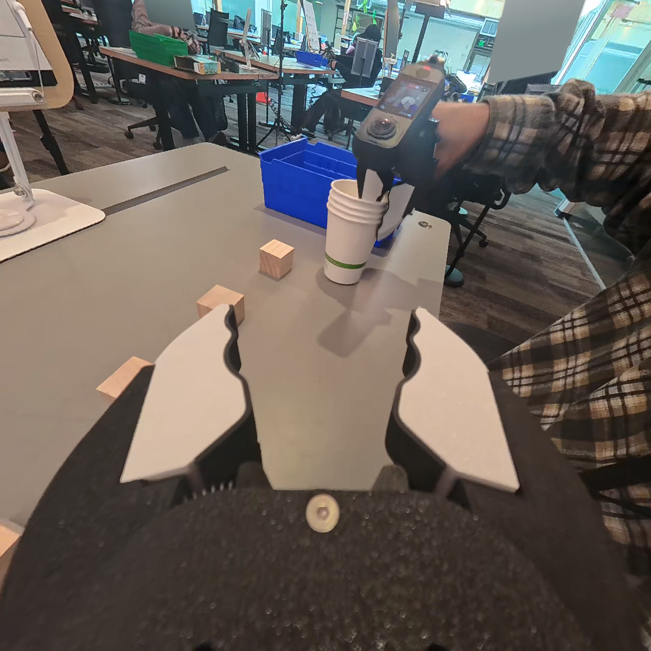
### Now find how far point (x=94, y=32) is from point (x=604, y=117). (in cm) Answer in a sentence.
The segment joining point (x=604, y=117) and point (x=94, y=32) has a length of 512.3 cm.

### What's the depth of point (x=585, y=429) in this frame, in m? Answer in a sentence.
The distance from the camera to point (x=585, y=429) is 0.262 m.

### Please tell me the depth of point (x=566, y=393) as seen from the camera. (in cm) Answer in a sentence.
Relative to the camera, point (x=566, y=393) sits at a depth of 31.1 cm.

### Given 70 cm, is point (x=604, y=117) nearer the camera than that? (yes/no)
Yes.

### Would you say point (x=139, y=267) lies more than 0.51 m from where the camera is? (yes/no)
No.

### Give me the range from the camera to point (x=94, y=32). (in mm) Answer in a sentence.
Looking through the camera, point (x=94, y=32) is about 3114 mm away.

